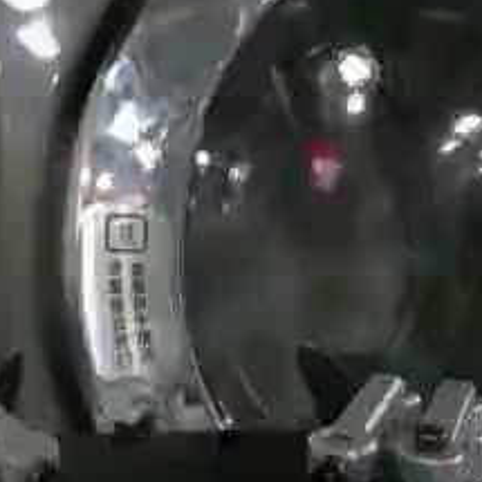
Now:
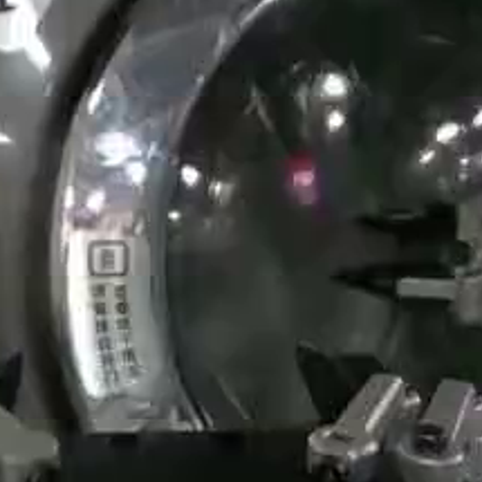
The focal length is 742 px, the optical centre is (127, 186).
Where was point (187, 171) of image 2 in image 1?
[203, 154]
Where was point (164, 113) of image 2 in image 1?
[185, 90]
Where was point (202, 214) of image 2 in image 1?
[220, 198]
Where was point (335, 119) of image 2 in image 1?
[355, 104]
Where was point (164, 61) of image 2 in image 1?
[190, 30]
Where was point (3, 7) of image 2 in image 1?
out of view
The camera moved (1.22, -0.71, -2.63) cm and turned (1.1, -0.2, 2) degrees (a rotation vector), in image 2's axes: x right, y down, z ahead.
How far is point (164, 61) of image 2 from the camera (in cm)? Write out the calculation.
Same point in image 1: (190, 30)
Lens distortion: small
With the camera's turn undone = (190, 30) rotated by (-1.1, 0.2, -2) degrees = (187, 43)
Shift in x = 187 − 164 = 23 px
Pixels from centre = 187 − 127 = 60 px
Depth = (focal length × move right − pixels from centre × move ahead) / shift = (742 × 1.22 − 60 × (-2.63)) / 23 = (905.24 − (-157.8)) / 23 = 1063.04 / 23 = 46.2 cm
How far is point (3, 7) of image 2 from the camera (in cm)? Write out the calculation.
Same point in image 1: out of view, so can't triangulate
Depth by eye ≈ 45.9 cm
